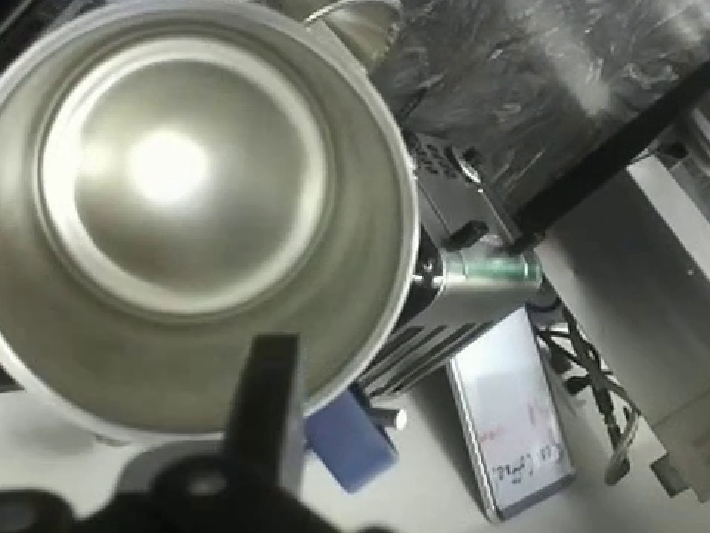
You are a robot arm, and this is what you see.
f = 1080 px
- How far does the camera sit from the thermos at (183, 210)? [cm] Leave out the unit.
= 27.4
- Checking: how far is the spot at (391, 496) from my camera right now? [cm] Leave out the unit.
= 113.9
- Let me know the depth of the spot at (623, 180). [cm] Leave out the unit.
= 142.9
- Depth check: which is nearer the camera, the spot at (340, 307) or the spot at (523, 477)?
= spot at (340, 307)
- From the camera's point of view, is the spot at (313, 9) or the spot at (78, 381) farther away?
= spot at (313, 9)
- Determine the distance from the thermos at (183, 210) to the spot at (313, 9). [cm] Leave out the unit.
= 44.1
